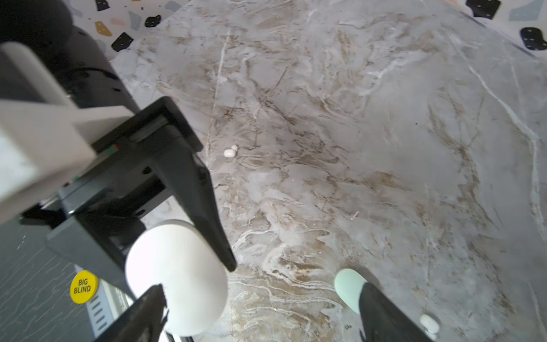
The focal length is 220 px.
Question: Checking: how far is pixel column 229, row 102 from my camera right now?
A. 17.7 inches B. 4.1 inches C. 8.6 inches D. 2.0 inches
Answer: A.

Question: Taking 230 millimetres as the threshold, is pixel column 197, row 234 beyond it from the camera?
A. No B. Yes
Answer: A.

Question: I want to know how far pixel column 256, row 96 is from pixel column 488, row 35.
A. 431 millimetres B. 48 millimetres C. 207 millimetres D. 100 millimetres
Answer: A.

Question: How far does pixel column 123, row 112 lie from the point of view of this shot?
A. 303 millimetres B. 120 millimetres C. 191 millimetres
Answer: B.

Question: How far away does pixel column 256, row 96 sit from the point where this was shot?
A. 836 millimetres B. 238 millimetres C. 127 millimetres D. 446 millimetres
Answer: D.

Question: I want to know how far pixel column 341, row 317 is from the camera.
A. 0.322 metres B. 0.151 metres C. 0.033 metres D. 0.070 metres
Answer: A.

